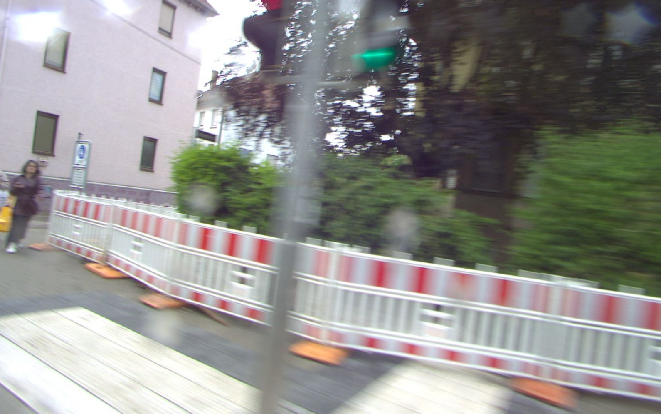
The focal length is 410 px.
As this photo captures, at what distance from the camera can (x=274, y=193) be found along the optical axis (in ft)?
23.5

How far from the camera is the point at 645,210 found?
14.1 feet

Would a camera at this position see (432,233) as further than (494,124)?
No

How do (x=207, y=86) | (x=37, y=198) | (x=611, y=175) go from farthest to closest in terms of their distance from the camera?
1. (x=207, y=86)
2. (x=37, y=198)
3. (x=611, y=175)

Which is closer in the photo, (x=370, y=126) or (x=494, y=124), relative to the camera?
(x=494, y=124)

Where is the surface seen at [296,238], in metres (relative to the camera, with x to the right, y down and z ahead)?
(-0.21, 0.19, 2.50)

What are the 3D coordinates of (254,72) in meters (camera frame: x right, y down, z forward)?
(-0.49, -0.83, 2.61)

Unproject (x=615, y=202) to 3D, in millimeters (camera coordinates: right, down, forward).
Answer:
(3038, -51, 4416)

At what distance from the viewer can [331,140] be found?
1167 centimetres

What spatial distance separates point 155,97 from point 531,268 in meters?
19.3

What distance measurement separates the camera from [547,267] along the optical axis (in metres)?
4.79

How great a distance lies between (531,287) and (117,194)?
18.5m

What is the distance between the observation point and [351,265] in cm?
405

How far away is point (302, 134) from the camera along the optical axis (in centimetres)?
251

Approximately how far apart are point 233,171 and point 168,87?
14.3 meters

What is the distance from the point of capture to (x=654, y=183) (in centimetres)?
451

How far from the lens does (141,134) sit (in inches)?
750

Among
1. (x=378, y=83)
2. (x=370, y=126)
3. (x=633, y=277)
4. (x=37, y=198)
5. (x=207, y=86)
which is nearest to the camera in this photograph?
(x=378, y=83)

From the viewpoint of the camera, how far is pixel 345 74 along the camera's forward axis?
2436 millimetres

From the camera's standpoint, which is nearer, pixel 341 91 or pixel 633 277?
pixel 341 91

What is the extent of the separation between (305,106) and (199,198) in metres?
6.01

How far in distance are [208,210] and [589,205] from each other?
6.29 meters

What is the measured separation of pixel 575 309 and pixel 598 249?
1076 mm
